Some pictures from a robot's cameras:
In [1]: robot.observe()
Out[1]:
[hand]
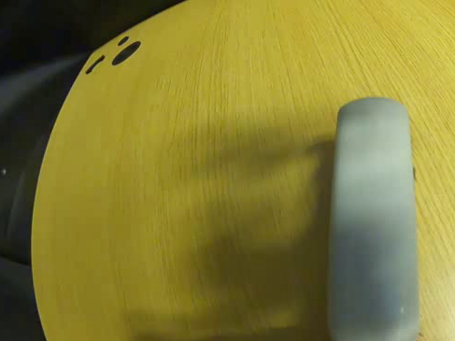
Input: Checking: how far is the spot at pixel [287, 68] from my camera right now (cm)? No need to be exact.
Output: It's 22 centimeters away.
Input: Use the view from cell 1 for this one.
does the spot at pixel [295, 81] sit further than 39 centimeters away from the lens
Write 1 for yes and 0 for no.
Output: 0
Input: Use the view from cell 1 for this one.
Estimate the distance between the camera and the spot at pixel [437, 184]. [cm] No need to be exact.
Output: Looks like 14 centimeters.
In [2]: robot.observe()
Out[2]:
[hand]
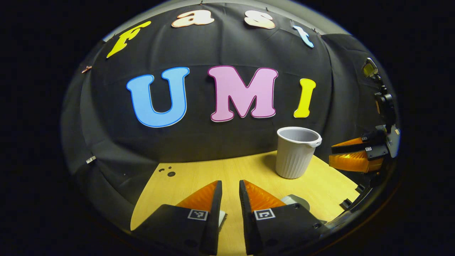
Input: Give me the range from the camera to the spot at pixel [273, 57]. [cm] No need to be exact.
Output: About 34 centimeters.
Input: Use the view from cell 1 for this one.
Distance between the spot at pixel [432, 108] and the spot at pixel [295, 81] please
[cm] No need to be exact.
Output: Straight line: 10 centimeters.
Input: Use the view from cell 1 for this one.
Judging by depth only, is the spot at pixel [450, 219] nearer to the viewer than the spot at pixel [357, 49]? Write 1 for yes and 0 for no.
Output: 1
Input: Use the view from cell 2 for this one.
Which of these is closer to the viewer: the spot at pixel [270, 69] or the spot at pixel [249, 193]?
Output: That's the spot at pixel [249, 193].
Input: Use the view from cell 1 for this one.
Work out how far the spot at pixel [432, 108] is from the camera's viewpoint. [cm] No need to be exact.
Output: Close to 16 centimeters.
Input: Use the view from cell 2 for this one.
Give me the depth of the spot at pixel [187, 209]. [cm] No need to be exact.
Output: That's 6 centimeters.
